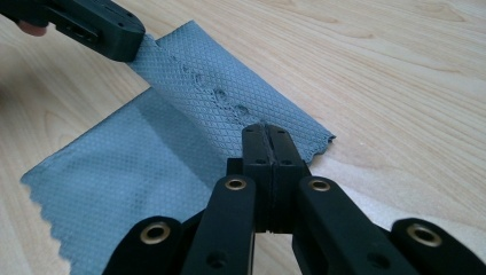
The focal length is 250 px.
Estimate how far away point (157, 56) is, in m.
0.14
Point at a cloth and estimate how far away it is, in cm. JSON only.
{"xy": [139, 170], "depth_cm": 15.4}
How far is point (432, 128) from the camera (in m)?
0.15
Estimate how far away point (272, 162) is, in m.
0.08
